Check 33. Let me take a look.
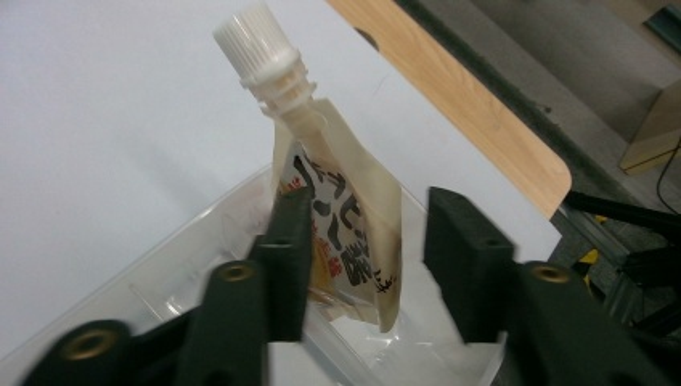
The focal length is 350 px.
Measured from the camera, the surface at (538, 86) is 1.298 meters away.
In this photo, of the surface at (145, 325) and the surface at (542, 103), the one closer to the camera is the surface at (145, 325).
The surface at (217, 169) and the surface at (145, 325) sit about 0.105 meters from each other.
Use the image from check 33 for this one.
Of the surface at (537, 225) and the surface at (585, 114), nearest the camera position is the surface at (537, 225).
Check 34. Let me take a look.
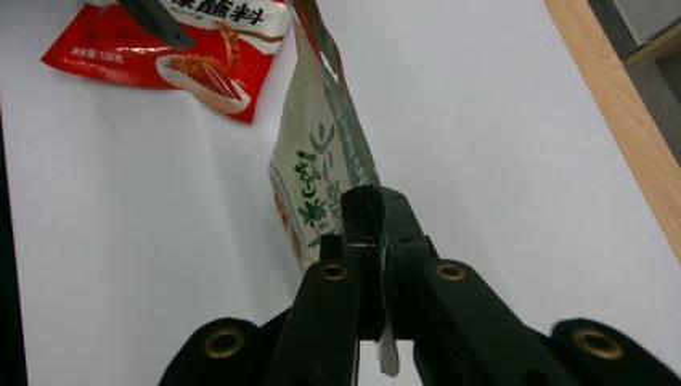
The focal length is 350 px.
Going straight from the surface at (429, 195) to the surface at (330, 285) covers 0.231 meters.
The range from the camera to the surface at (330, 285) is 0.067 meters.
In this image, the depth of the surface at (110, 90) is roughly 0.264 meters.
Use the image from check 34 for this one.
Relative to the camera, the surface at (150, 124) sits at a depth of 0.262 meters.
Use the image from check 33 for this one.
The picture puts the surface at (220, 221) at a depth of 0.230 meters.
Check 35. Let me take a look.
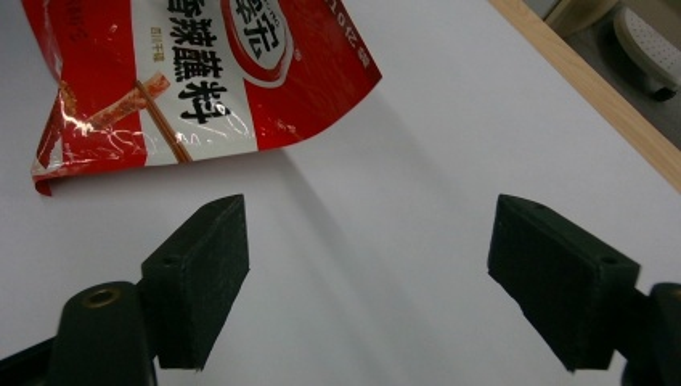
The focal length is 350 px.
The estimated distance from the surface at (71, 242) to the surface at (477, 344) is 0.224 meters.
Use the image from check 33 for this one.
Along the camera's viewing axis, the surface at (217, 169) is 0.242 meters out.
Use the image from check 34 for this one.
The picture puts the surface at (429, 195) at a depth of 0.285 meters.
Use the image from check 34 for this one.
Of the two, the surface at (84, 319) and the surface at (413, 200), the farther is the surface at (413, 200).
